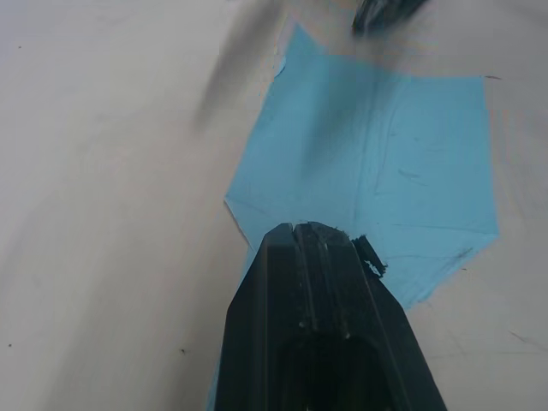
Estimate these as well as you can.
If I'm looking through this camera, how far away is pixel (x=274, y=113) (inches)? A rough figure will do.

Somewhere near 5 in.

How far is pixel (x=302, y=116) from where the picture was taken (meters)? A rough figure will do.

Estimated at 0.12 m.

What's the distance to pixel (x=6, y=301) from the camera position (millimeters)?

The camera is 95 mm from pixel (x=6, y=301).

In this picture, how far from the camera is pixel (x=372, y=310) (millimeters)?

The depth is 60 mm.

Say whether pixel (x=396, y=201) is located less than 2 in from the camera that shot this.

No.

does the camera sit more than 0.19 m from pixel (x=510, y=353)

No.

